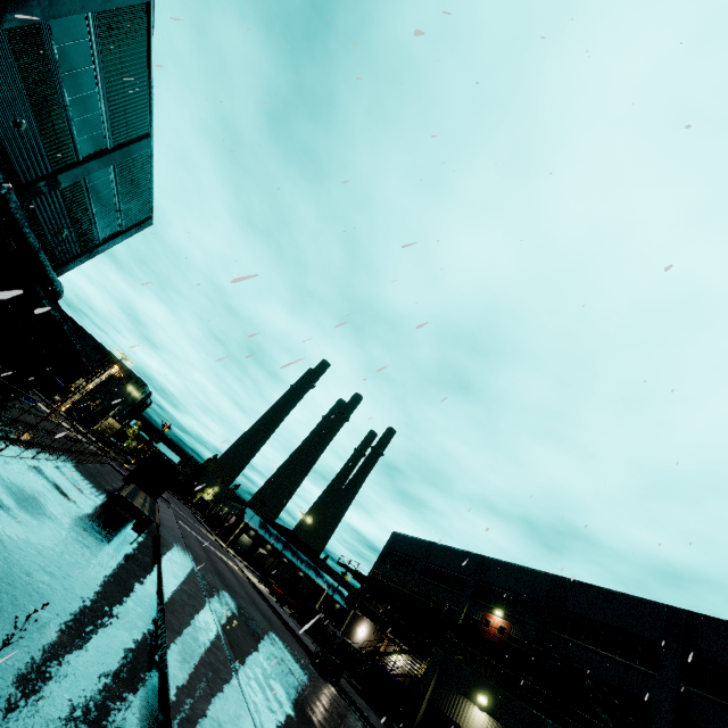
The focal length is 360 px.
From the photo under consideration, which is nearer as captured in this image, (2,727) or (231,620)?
(2,727)

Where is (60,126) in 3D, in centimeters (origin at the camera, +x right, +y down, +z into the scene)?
(-1349, -1056, 1620)

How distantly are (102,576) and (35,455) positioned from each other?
26.6 ft

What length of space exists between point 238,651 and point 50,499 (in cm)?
897

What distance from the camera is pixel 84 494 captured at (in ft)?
64.3

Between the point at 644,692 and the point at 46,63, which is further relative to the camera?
the point at 644,692

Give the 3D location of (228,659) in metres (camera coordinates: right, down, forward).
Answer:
(-4.11, 8.92, 11.00)

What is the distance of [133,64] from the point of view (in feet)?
54.1

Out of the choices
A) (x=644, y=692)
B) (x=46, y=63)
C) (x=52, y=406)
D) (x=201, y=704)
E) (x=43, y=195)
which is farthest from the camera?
(x=52, y=406)

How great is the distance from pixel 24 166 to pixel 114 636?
64.4 ft

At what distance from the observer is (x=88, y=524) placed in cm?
1485

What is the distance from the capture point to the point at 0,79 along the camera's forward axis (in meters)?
13.0

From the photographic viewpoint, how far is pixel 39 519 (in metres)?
11.4

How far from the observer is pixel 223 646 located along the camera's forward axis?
464 inches

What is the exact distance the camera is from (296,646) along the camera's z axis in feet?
84.1

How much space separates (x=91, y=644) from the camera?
7.39 metres

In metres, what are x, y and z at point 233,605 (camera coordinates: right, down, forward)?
(-7.77, 14.41, 21.70)

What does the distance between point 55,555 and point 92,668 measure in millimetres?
4637

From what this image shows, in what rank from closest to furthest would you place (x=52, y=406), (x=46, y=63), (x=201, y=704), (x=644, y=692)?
(x=201, y=704) → (x=46, y=63) → (x=644, y=692) → (x=52, y=406)

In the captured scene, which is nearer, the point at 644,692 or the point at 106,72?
the point at 106,72

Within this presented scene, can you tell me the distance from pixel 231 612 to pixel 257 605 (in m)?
12.4

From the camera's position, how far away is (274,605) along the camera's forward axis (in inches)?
1452

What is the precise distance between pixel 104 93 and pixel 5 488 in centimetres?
1700
